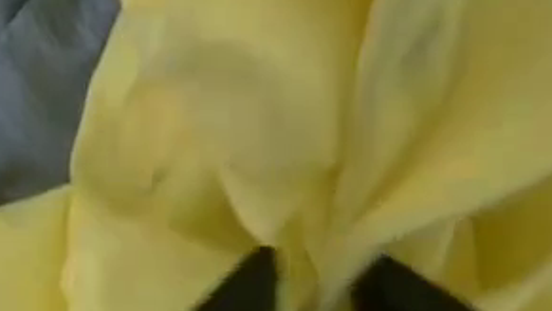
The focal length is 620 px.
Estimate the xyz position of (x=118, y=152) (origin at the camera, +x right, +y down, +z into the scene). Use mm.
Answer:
(-35, -1, 137)

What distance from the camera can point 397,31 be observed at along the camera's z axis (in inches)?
3.94

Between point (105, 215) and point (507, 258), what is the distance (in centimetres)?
8.3

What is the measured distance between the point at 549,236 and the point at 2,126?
12.7 cm

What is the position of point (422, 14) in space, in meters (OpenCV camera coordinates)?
(0.024, -0.023, 0.102)

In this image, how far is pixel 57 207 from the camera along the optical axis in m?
0.14

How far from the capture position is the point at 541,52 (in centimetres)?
10.8

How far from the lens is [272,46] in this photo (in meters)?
0.10

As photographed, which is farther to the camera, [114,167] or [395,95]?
[114,167]

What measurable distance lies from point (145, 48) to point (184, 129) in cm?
2.3

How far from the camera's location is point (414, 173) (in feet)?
0.33

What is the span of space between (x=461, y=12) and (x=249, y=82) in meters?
0.04

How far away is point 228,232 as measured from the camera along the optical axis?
127mm

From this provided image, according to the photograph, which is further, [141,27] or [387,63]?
[141,27]

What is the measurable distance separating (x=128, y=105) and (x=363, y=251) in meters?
0.07

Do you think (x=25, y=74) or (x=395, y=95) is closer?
(x=395, y=95)

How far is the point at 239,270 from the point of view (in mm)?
92

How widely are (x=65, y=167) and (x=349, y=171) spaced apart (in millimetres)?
82

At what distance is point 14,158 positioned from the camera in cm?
15.2

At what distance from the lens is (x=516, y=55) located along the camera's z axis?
0.353 ft

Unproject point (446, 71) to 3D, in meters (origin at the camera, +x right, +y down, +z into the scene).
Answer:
(0.029, -0.014, 0.106)
